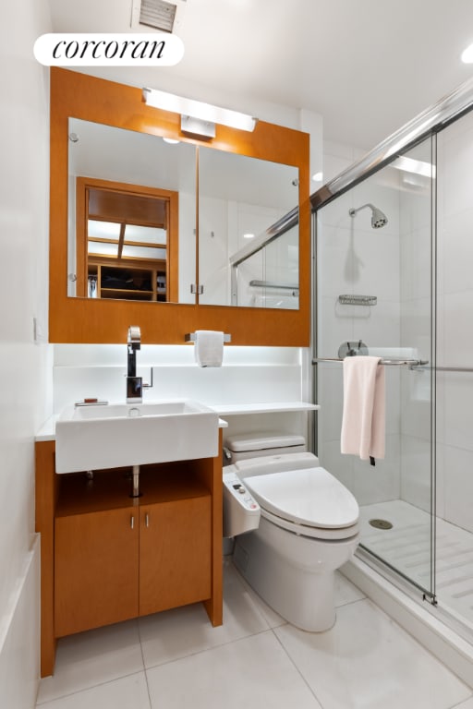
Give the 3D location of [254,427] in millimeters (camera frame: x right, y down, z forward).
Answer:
(97, 394, 1946)

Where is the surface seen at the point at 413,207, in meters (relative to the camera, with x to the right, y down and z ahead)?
(0.77, -0.64, 1.58)

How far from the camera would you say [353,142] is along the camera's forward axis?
2377 mm

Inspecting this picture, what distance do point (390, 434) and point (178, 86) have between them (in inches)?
80.0

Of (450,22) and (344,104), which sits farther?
(344,104)

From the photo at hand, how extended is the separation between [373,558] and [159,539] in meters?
1.01

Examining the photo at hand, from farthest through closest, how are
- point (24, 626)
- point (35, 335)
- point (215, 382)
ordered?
point (215, 382) → point (35, 335) → point (24, 626)

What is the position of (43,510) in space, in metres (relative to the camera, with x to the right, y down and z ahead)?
(-0.63, 0.51, 1.19)

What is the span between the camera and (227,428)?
1882 millimetres

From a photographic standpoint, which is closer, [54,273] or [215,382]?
[54,273]

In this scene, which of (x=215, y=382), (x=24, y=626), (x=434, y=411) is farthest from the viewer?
(x=215, y=382)

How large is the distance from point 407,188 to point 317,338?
2.83 ft

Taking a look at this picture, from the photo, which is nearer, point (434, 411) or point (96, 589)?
point (96, 589)

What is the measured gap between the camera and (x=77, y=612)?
1229mm

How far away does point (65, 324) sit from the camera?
1.61 m

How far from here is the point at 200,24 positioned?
157 cm

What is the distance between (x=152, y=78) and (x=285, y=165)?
0.79 m

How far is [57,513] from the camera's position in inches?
48.9

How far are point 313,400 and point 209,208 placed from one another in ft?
3.91

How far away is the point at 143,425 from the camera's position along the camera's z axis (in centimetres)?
120

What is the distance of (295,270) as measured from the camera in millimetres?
2057

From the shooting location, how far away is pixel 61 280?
1613mm

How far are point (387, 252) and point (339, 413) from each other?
2.74 feet
